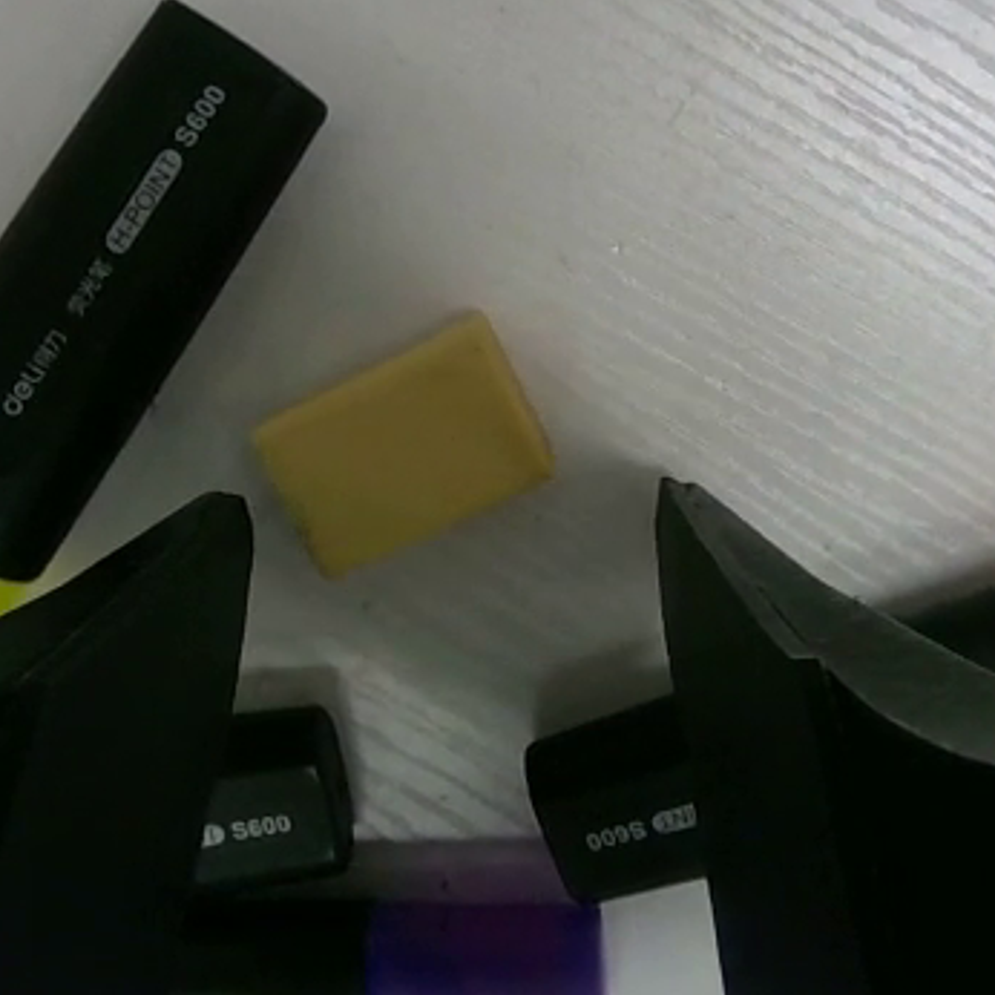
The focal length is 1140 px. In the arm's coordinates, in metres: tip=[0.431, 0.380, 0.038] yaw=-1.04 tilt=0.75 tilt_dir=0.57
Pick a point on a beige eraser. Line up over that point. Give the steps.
Beige eraser: at (424, 441)
Going straight down, the gripper lands at: (451, 511)
Error right in the image ≈ -0.003 m
Error up in the image ≈ 0.011 m
Image right, in the arm's axes = (cos(yaw), sin(yaw)) = (cos(-1.04), sin(-1.04)) = (0.506, -0.862)
Image up, in the arm's axes = (-sin(yaw), cos(yaw)) = (0.862, 0.506)
Move = error right * image right + error up * image up = -0.003 * (0.506, -0.862) + 0.011 * (0.862, 0.506) = (0.008, 0.008) m
New position = tip + move = (0.431, 0.380) + (0.008, 0.008) = (0.439, 0.388) m
Length of the move = sqrt(0.008^2 + 0.008^2) = 0.011 m
Lined up already (within 0.02 m)? 0.011 < 0.02, so yes
